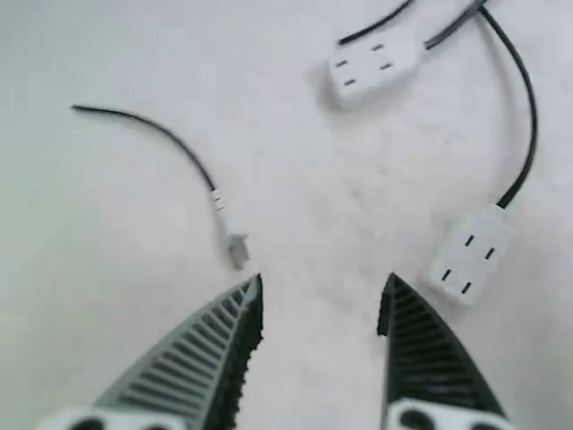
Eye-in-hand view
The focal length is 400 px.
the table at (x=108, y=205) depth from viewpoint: 27.7 centimetres.
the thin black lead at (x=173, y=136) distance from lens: 26.9 centimetres.
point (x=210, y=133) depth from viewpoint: 26.5 centimetres.
